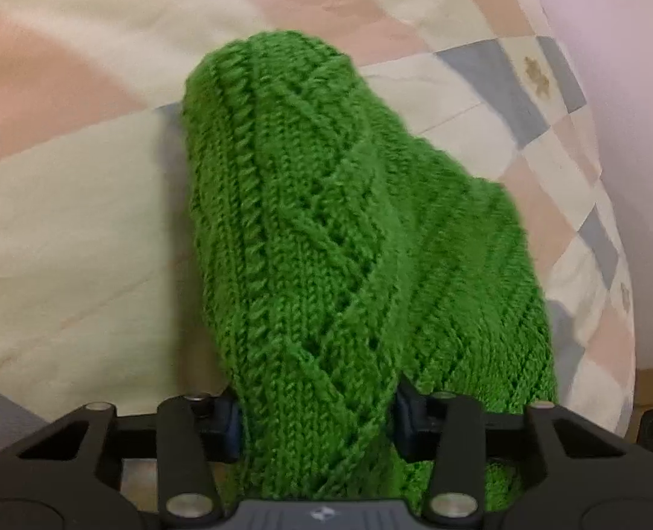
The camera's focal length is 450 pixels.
Query: Please report how much more distance separates the camera from the spot at pixel (612, 272) than from the spot at pixel (54, 221). Round it.
Result: 18 in farther.
Query: From where this photo was taken, how far away is the spot at pixel (216, 135)? Round it.
Result: 6 in from the camera.
Query: How far off is the spot at pixel (542, 120) from whoever took this picture? Round it.
Result: The spot at pixel (542, 120) sits about 20 in away.
